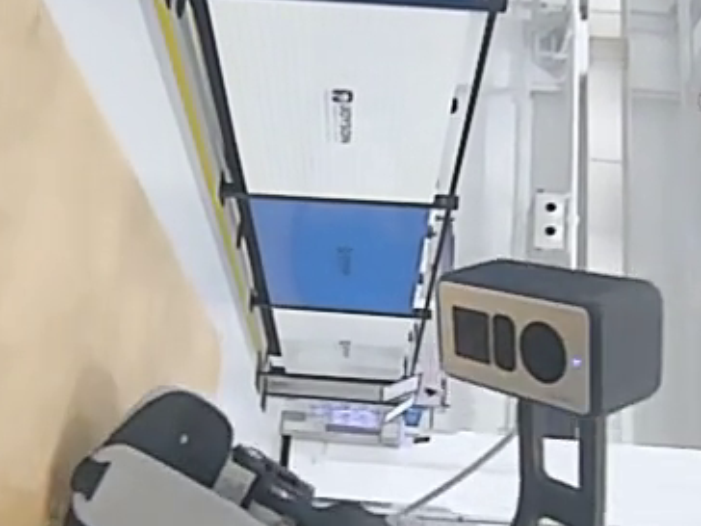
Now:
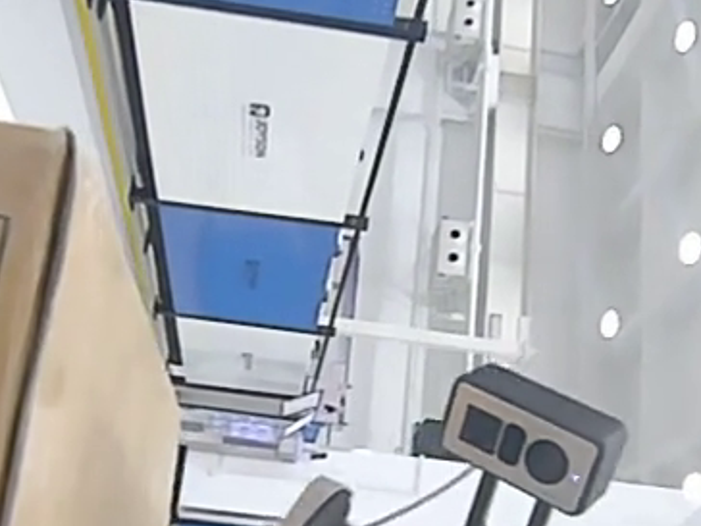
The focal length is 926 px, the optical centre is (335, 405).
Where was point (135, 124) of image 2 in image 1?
[220, 119]
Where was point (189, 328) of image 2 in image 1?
[287, 319]
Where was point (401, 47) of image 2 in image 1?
[482, 18]
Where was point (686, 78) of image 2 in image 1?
out of view
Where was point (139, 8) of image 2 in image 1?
[217, 4]
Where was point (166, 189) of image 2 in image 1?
[255, 183]
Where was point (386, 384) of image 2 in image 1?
hidden
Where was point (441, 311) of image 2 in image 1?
hidden
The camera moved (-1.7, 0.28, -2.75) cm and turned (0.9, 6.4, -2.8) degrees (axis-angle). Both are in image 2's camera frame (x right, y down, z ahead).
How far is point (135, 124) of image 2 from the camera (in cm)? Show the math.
In image 1: (220, 119)
Lens distortion: small
Corrected for the turn = (220, 119) rotated by (-0.9, -6.4, 2.8) degrees = (128, 122)
Parallax in x = 128 - 135 = -7 px, too small to triangulate
Depth: about 372.7 cm
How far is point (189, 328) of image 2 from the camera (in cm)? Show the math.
In image 1: (287, 319)
Lens distortion: small
Corrected for the turn = (287, 319) rotated by (-0.9, -6.4, 2.8) degrees = (186, 328)
Parallax in x = 186 - 189 = -3 px, too small to triangulate
Depth: about 560.4 cm
